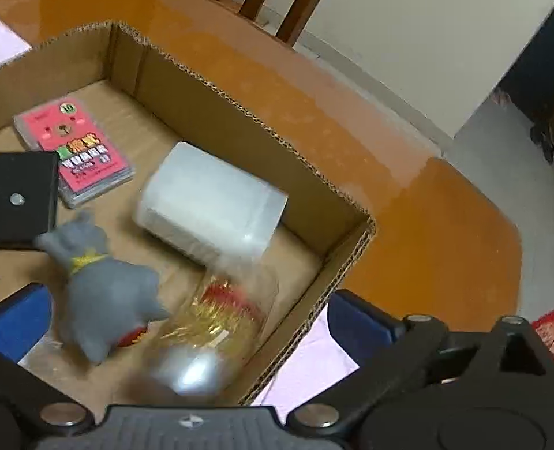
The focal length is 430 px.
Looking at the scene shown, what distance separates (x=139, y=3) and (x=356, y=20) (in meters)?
1.665

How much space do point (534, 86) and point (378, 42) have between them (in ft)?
6.667

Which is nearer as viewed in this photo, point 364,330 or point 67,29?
point 364,330

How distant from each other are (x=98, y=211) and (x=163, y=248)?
0.051 metres

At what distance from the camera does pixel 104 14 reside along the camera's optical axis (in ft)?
1.328

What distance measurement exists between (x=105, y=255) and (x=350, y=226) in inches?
6.47

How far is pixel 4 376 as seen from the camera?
0.059 metres

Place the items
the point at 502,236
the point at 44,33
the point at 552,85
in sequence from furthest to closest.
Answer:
1. the point at 552,85
2. the point at 502,236
3. the point at 44,33

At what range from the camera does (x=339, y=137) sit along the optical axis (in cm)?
44.2

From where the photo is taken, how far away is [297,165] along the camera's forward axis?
0.953ft

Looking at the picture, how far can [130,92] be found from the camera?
329 mm

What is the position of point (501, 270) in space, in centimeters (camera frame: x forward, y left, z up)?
(44.5, -26.2, -5.6)

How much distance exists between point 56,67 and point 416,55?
1882mm

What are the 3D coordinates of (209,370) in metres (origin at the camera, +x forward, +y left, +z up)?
(0.196, 0.030, -0.070)

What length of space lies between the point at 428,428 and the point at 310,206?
251mm

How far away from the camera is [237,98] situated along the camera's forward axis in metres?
0.411

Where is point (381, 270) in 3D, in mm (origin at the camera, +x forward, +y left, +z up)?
(366, -92, -40)

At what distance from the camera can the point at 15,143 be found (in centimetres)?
26.4

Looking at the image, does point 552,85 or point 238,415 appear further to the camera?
point 552,85

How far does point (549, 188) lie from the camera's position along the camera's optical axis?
242.0cm

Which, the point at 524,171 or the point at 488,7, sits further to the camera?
the point at 524,171

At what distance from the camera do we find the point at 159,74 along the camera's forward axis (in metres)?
0.305

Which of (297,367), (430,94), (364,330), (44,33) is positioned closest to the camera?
(364,330)
